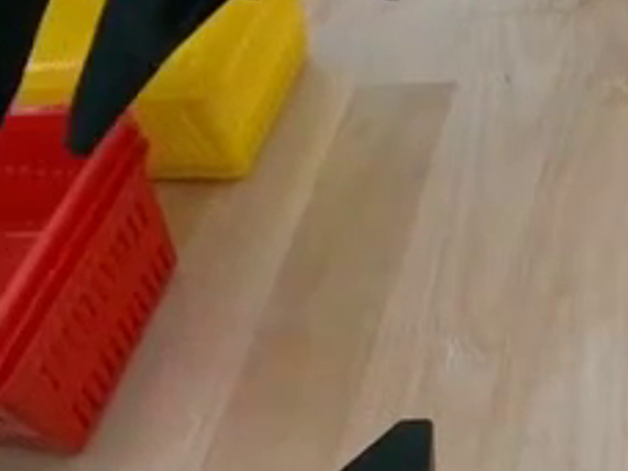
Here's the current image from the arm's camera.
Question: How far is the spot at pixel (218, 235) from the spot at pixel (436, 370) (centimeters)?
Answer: ~12.1 centimeters

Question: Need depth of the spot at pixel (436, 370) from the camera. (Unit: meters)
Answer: ~0.287 meters

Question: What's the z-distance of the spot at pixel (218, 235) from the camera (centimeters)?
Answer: ~37.0 centimeters

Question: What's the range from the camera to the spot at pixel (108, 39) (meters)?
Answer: ~0.266 meters

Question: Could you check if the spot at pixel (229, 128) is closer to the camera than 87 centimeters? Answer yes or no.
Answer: yes

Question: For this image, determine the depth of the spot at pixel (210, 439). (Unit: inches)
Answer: ~11.9 inches

